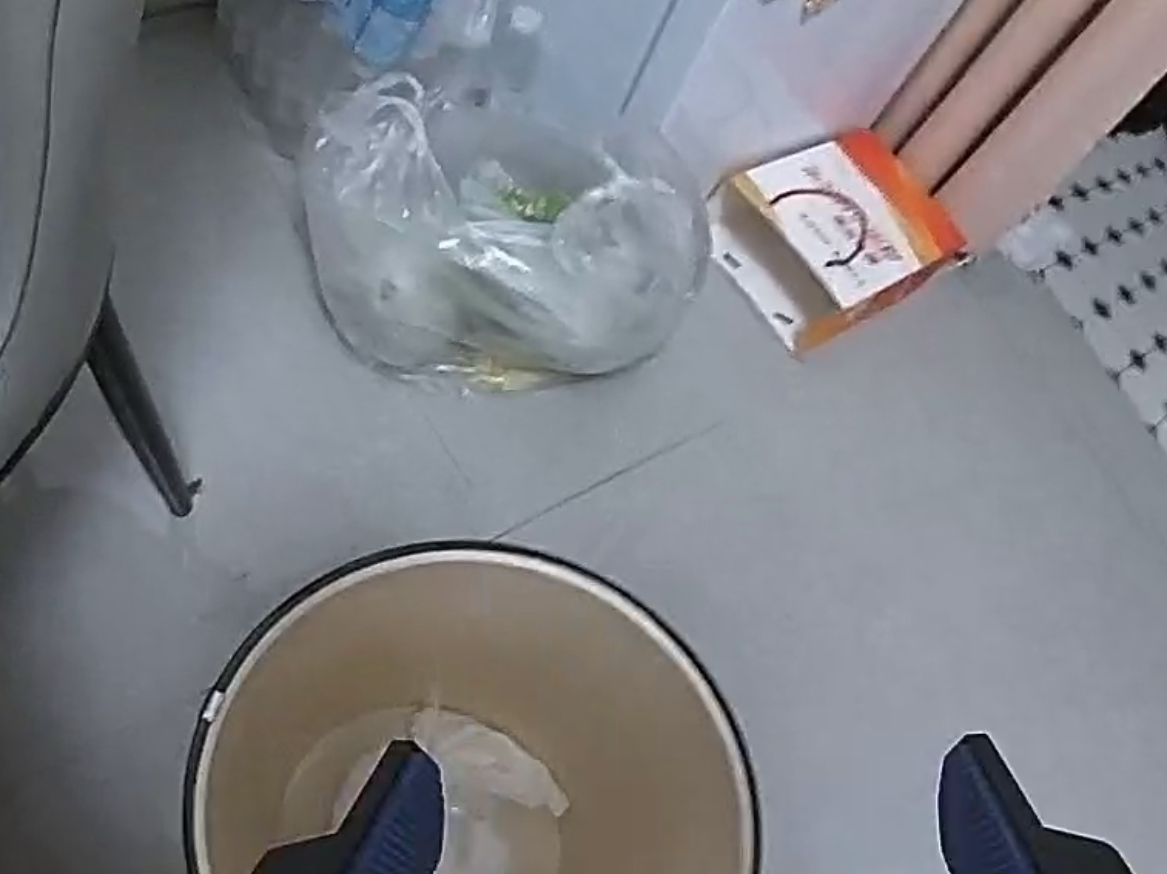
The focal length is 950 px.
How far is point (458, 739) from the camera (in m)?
0.586
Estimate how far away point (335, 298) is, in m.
0.826
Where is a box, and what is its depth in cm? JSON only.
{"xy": [827, 233], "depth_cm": 103.9}
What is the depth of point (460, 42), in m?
0.793
